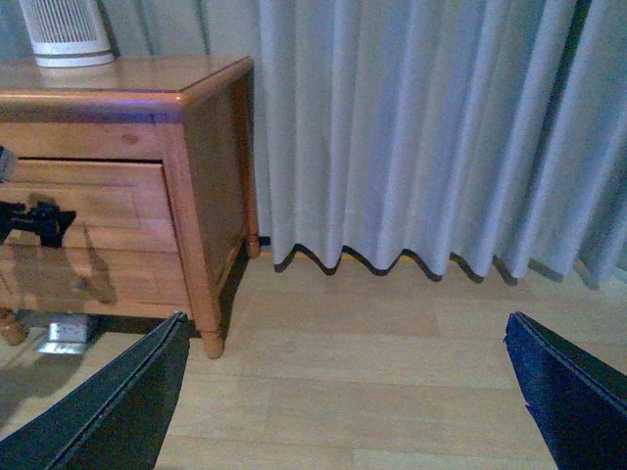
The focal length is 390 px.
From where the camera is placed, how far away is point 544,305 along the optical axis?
903mm

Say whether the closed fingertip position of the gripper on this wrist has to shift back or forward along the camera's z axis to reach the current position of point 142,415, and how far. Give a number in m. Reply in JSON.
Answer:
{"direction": "back", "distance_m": 0.022}

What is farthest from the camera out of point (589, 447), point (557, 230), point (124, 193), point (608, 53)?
point (557, 230)

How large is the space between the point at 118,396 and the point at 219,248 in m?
0.656

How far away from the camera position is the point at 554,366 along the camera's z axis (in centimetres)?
8.2

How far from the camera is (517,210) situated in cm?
89.4

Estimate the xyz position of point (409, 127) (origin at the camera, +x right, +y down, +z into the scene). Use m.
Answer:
(0.199, -0.234, 0.814)

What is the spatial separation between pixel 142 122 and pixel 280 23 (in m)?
0.373

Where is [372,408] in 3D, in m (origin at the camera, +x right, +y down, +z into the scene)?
(0.103, 0.297, 0.681)

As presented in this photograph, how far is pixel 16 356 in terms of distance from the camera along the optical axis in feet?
2.579

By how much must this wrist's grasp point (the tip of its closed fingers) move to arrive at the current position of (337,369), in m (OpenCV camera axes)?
(0.038, 0.229, 0.652)

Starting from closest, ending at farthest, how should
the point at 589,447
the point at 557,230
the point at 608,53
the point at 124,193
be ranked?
1. the point at 589,447
2. the point at 124,193
3. the point at 608,53
4. the point at 557,230

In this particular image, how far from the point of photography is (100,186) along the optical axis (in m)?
0.565

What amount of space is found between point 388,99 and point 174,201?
1.638ft

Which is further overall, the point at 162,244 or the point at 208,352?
the point at 208,352

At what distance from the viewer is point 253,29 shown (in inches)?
30.36

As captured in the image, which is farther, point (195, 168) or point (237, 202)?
point (237, 202)

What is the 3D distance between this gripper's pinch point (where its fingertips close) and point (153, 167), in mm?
509

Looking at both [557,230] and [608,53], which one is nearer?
[608,53]

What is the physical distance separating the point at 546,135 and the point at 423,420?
0.611m

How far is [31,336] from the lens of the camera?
0.835m

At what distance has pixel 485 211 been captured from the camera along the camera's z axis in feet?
2.991

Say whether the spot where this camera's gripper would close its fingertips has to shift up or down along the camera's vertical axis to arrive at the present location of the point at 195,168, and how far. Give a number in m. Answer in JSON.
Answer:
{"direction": "up", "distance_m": 0.125}

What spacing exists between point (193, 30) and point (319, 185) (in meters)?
0.422

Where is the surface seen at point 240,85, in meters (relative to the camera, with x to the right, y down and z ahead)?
(-0.146, -0.306, 0.773)

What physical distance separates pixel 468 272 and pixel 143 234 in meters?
0.781

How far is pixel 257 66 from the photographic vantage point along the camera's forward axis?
796 millimetres
